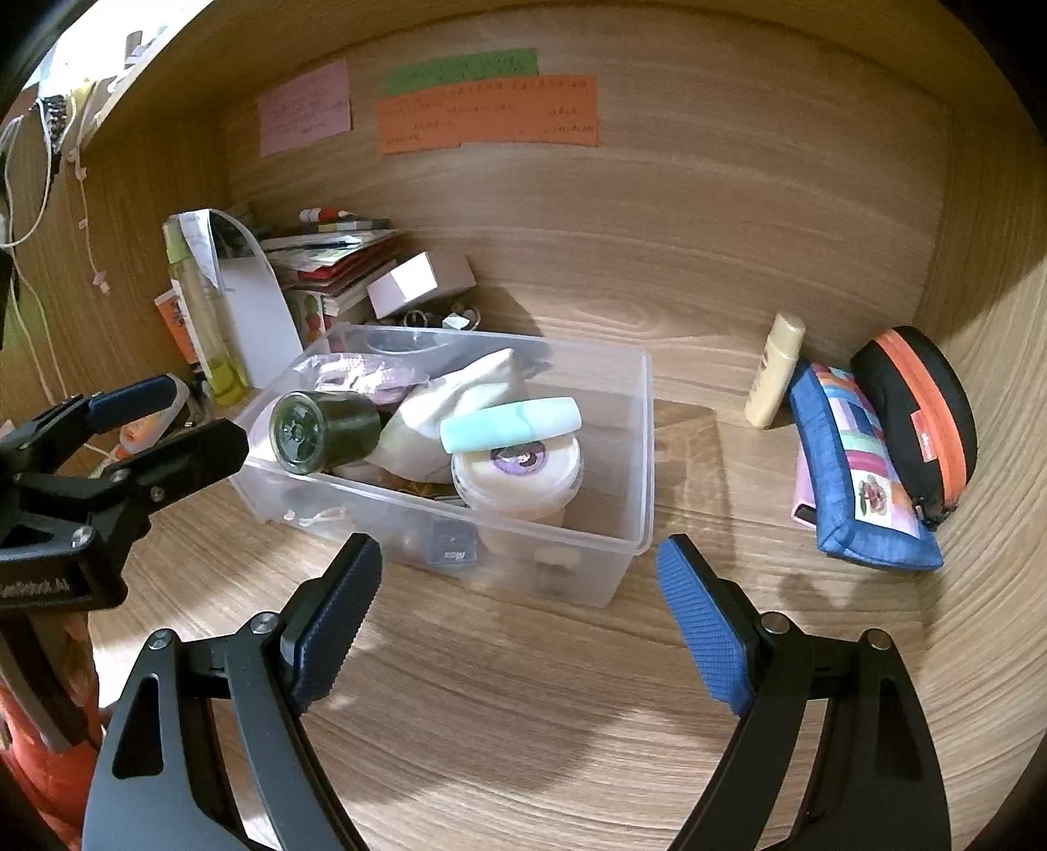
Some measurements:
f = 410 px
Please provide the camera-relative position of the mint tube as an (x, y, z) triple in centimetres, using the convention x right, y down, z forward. -0.3, -0.6, 19.8
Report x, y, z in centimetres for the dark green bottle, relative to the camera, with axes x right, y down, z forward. -8.7, -0.2, 16.9
